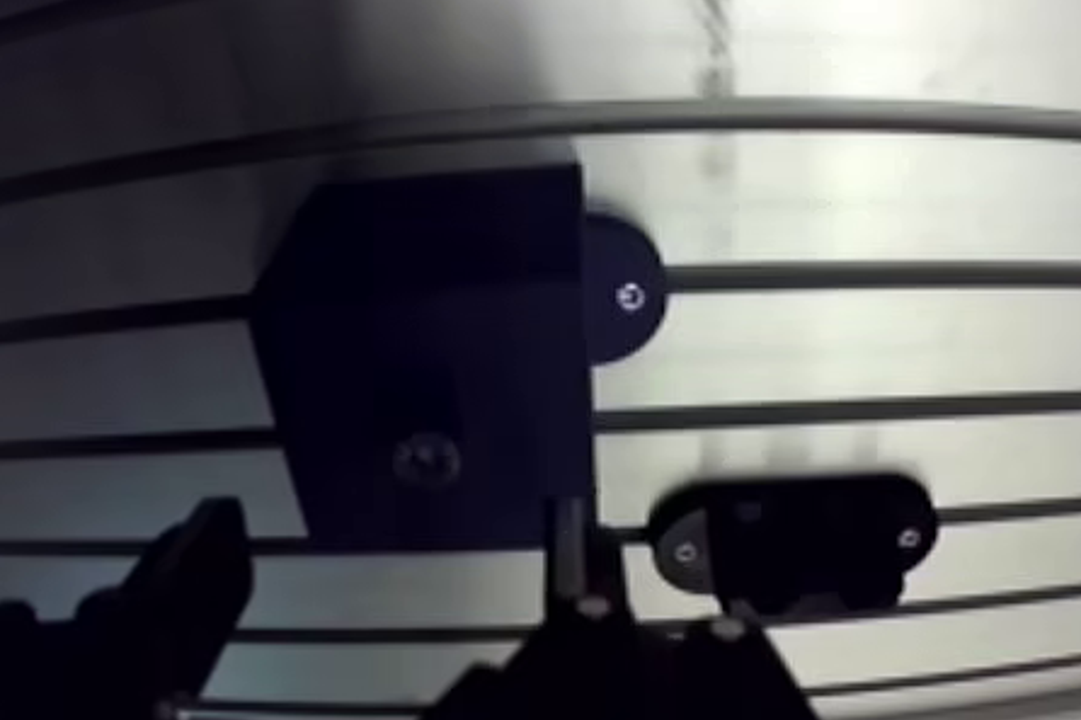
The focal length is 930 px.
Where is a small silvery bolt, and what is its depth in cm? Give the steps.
Pixel: (427, 452)
Opposite edges: (393, 461), (459, 461)
Apparent span = 459 - 393 = 66 px
Actual span ≈ 1.5 cm
Depth = focal length · actual span / apparent span = 930 · 1.5 / 66 = 21.1 cm
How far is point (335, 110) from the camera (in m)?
0.235
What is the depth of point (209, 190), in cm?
24.8
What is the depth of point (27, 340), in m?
0.279
